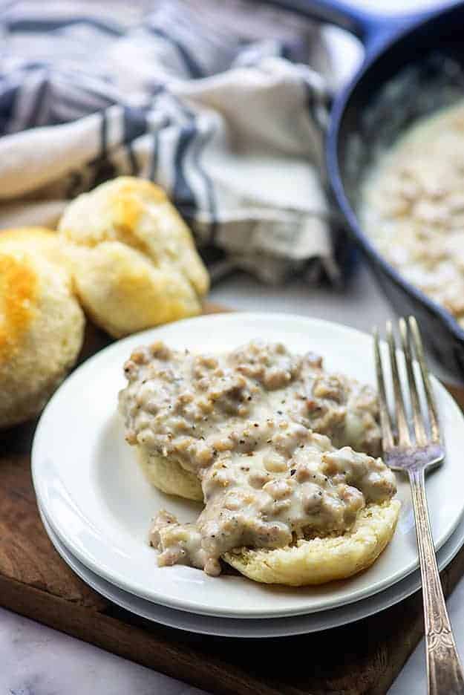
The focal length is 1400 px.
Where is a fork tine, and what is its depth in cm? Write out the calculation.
Position in the image: (425, 380)
Endpoints: (412, 316), (439, 441)
Apparent size = √((439 - 412)² + (441 - 316)²) = 128 px
Actual size ≈ 5.0 cm
Distance from the camera = focal length · actual size / apparent size = 1400 · 5.0 / 128 = 54.7 cm
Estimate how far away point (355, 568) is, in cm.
47.3
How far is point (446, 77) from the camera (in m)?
0.771
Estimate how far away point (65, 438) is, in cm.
54.3
